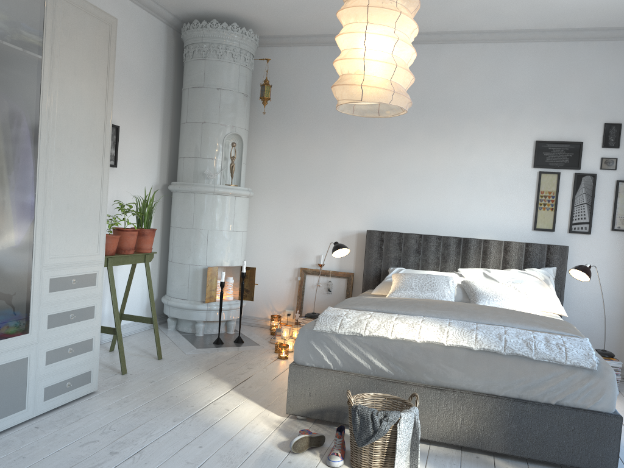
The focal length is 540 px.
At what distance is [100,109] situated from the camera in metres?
3.02

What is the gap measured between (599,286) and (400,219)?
174 centimetres

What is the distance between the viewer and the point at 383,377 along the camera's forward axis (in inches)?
112

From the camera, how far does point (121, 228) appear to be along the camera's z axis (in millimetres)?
3856

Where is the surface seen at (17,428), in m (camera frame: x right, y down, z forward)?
(-1.43, 0.90, 2.63)

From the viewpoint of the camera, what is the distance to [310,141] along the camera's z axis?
5185 millimetres

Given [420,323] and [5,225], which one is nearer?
[420,323]

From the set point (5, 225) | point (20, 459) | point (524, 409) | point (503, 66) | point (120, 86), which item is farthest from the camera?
point (503, 66)

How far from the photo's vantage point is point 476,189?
4.76 meters

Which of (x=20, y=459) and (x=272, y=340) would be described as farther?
(x=272, y=340)

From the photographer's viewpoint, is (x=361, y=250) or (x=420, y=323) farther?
(x=361, y=250)

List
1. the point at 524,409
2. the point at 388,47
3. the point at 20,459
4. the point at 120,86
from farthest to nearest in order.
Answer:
the point at 120,86 > the point at 524,409 > the point at 20,459 > the point at 388,47

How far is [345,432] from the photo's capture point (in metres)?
2.88

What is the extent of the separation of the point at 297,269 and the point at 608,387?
316 centimetres

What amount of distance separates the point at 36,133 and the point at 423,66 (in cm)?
324

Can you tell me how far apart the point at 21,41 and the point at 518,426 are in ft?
13.2

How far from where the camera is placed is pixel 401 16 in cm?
206

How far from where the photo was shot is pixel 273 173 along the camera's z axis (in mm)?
5301

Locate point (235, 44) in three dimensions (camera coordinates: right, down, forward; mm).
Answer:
(-668, -1745, 4722)

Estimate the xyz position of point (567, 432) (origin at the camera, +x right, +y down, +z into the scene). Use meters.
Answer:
(1.22, 0.90, 2.58)

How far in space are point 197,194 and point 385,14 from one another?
297 cm

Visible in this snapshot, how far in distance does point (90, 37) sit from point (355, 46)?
1.62 m

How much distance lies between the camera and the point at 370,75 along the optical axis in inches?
81.8
